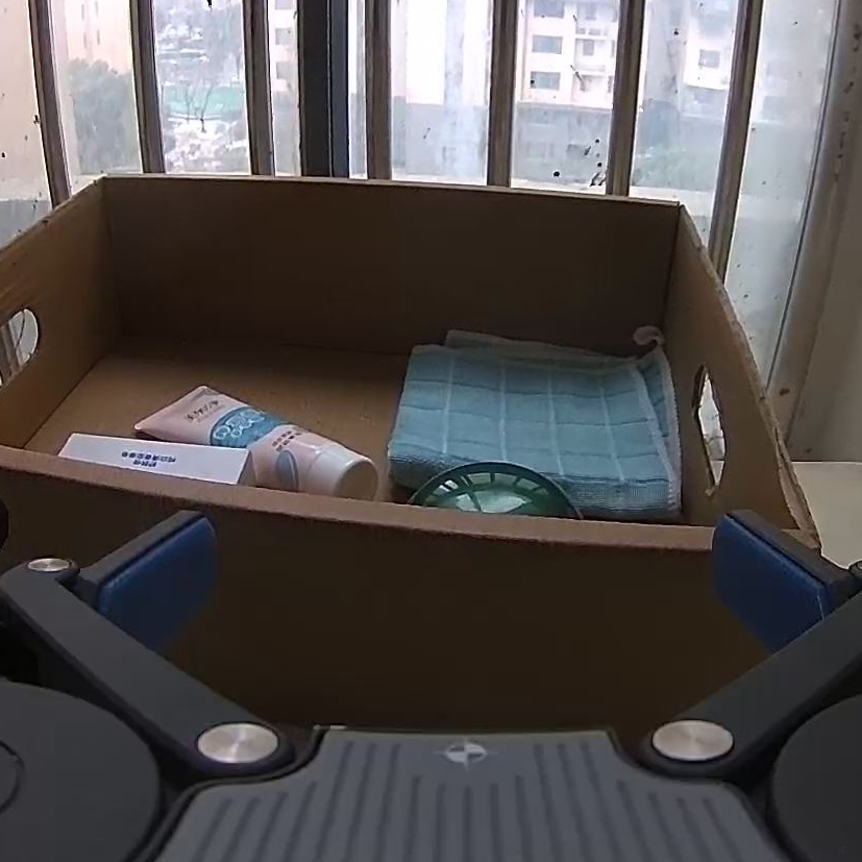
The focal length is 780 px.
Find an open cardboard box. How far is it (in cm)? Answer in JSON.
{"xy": [369, 591], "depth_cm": 21.2}
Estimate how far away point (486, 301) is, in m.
0.472
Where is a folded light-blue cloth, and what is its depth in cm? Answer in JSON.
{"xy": [536, 419], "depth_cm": 43.1}
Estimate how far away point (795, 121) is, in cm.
75.3
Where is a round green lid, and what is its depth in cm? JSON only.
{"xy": [494, 489], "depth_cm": 34.5}
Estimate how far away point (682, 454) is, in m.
0.399
